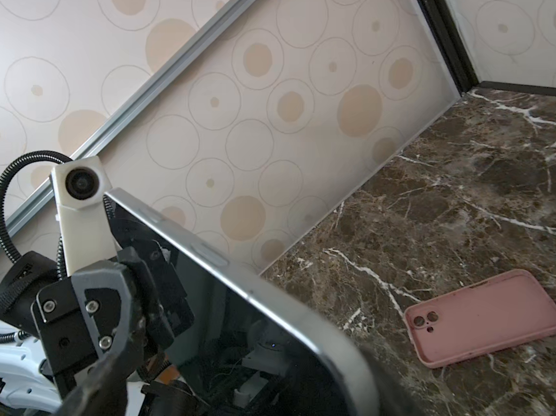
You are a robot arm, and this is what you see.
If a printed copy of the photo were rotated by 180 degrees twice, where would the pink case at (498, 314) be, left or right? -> Right.
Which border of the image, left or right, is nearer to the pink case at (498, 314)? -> Right.
